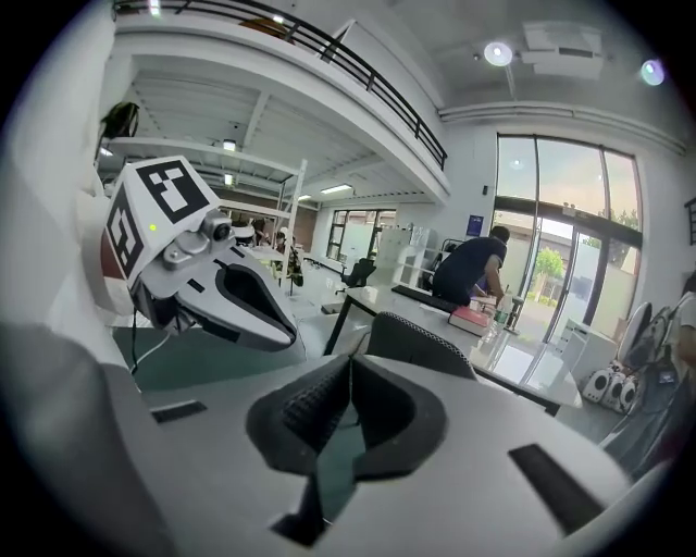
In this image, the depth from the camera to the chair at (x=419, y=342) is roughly 1.4 feet.
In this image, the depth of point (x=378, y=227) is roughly 17.3 feet.
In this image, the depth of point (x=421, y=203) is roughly 13.2 feet.
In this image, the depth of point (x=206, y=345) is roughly 3.5 feet.
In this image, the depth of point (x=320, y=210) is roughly 20.8 feet.
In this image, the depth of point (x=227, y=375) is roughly 2.9 feet.
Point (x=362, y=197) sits 17.7 feet from the camera.
